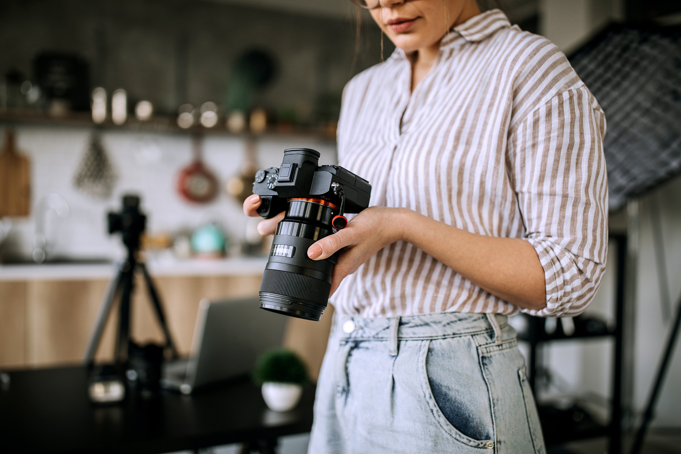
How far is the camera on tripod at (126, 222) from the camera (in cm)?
139.3
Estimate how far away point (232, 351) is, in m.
1.335
